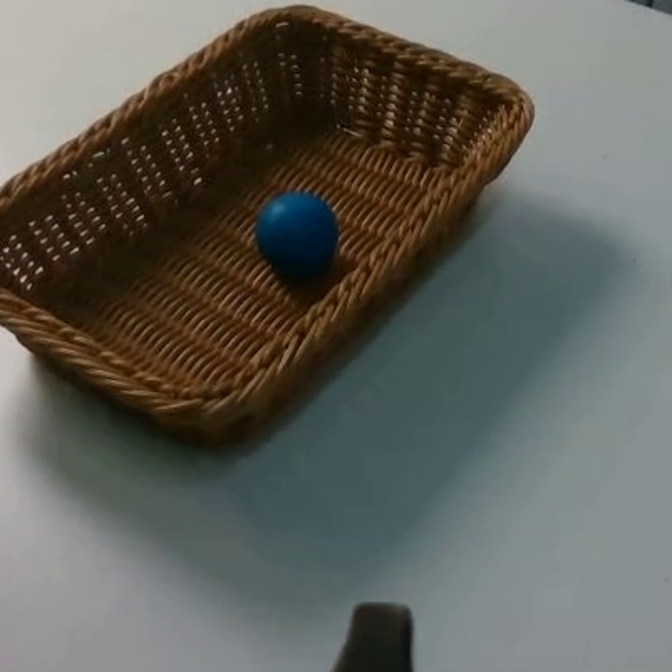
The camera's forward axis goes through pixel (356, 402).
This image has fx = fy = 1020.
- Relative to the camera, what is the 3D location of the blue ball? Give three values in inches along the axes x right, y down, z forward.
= (-1.2, -3.5, 20.8)
